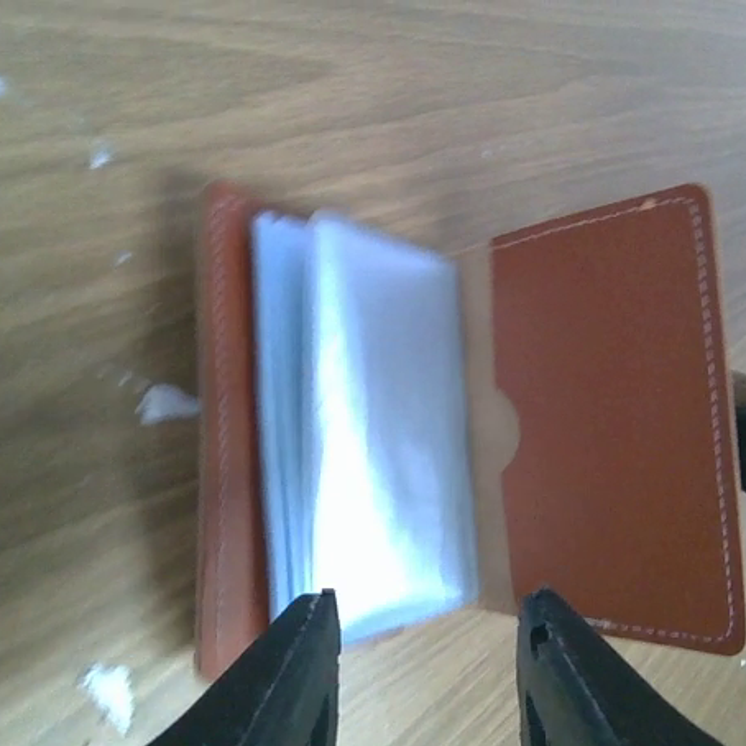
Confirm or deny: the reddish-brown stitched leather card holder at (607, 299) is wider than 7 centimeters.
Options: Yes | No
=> No
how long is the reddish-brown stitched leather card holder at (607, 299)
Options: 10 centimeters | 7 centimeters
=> 10 centimeters
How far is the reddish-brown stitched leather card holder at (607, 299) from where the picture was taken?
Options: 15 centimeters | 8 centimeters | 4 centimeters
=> 15 centimeters
